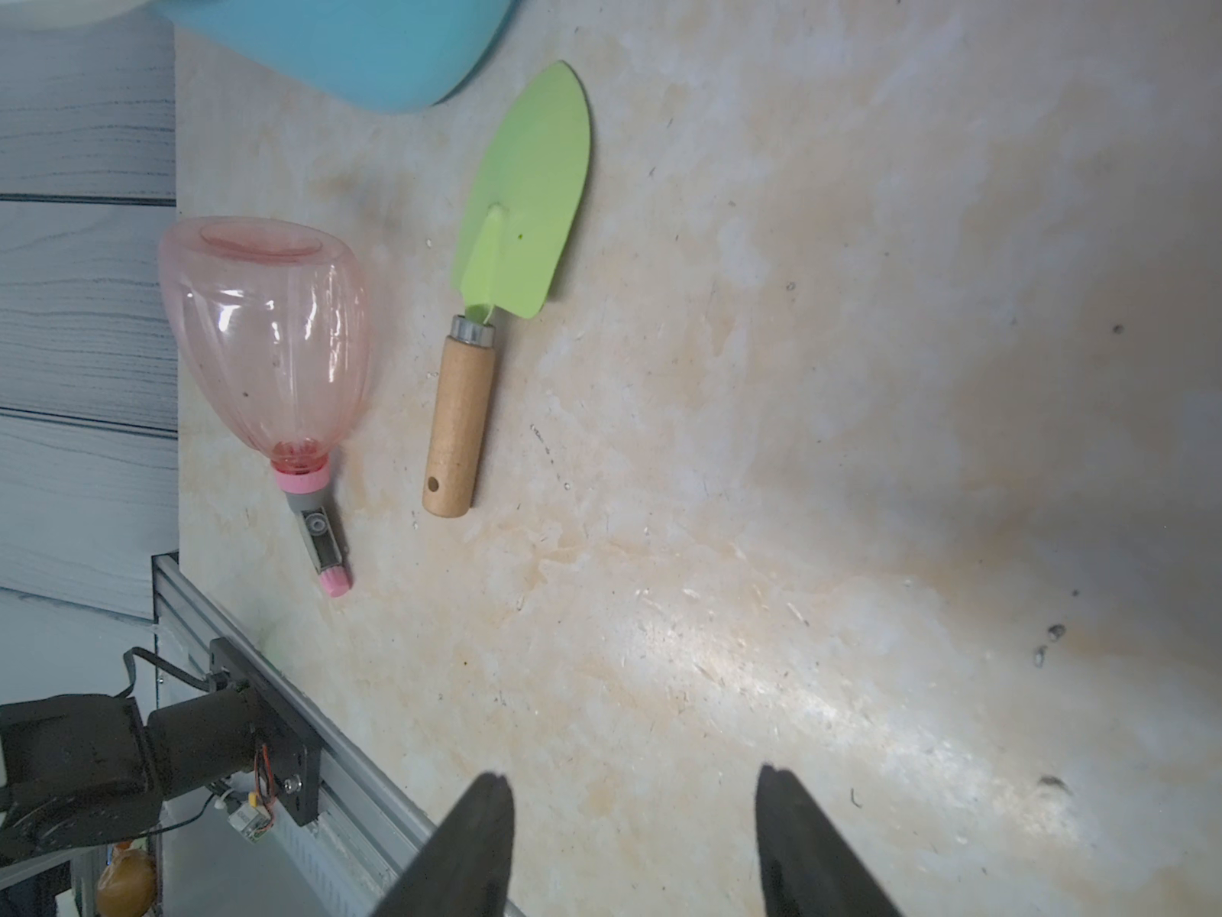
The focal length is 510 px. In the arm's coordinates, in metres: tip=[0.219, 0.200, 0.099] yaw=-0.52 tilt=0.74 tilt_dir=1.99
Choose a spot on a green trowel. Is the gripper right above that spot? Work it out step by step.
Green trowel: pixel (532, 199)
Going straight down, the gripper lands at: (796, 646)
Offset right in the image ≈ -0.107 m
Offset up in the image ≈ 0.153 m
Image right, in the arm's axes = (cos(yaw), sin(yaw)) = (cos(-0.52), sin(-0.52)) = (0.868, -0.497)
Image up, in the arm's axes = (-sin(yaw), cos(yaw)) = (0.497, 0.868)
Move = offset right · image right + offset up · image up = -0.107 · (0.868, -0.497) + 0.153 · (0.497, 0.868) = (-0.017, 0.186) m
New position = tip + move = (0.219, 0.200) + (-0.017, 0.186) = (0.202, 0.386) m
Distance to move = √((-0.017)² + 0.186²) = 0.187 m
Lined up (within 0.02 m)? 0.187 ≥ 0.02, so no
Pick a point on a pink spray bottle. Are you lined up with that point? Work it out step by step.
Pink spray bottle: pixel (268, 335)
Going straight down, the gripper lands at: (796, 646)
Offset right in the image ≈ -0.227 m
Offset up in the image ≈ 0.107 m
Image right, in the arm's axes = (cos(yaw), sin(yaw)) = (cos(-0.52), sin(-0.52)) = (0.868, -0.497)
Image up, in the arm's axes = (-sin(yaw), cos(yaw)) = (0.497, 0.868)
Move = offset right · image right + offset up · image up = -0.227 · (0.868, -0.497) + 0.107 · (0.497, 0.868) = (-0.144, 0.206) m
New position = tip + move = (0.219, 0.200) + (-0.144, 0.206) = (0.075, 0.406) m
Distance to move = √((-0.144)² + 0.206²) = 0.251 m
Lined up (within 0.02 m)? 0.251 ≥ 0.02, so no
